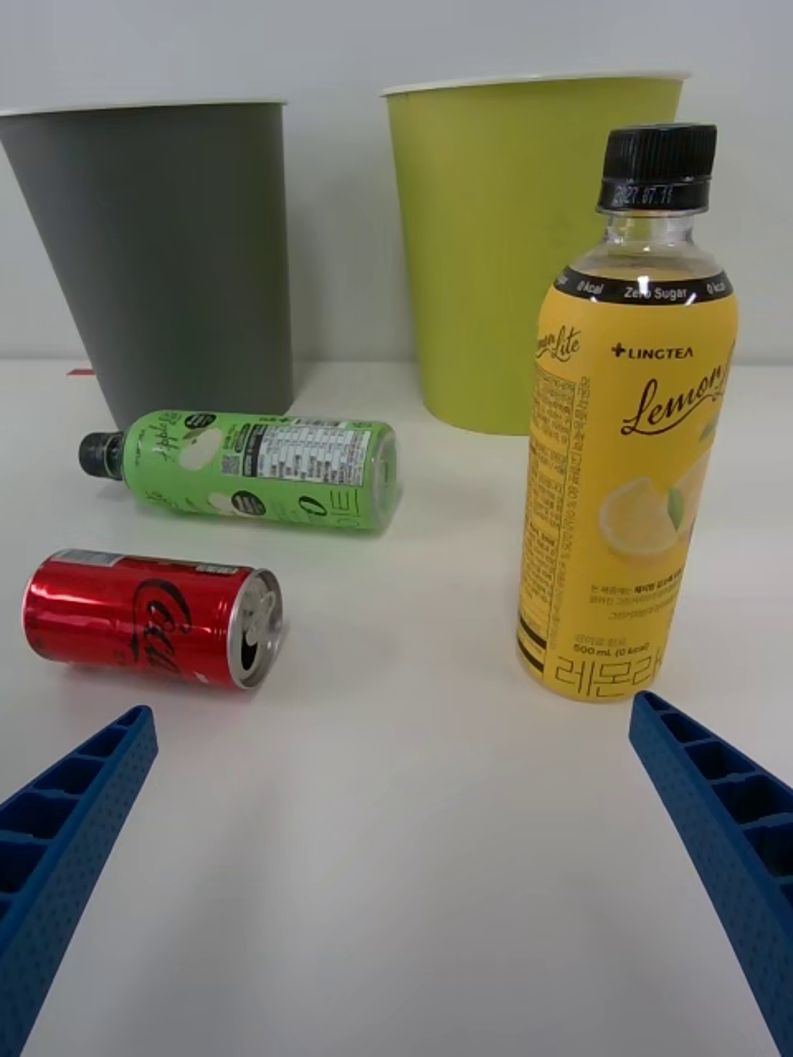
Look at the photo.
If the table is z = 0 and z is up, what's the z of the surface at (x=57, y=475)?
0.0 centimetres
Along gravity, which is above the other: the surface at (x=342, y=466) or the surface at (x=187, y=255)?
The surface at (x=187, y=255)
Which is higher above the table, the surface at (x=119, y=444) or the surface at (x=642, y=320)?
The surface at (x=642, y=320)
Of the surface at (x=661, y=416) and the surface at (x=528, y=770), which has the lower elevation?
The surface at (x=528, y=770)
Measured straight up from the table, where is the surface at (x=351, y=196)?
15.4 centimetres
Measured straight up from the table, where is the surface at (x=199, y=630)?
4.1 centimetres
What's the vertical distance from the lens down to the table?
21.5 centimetres
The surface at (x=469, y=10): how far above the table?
28.2 centimetres
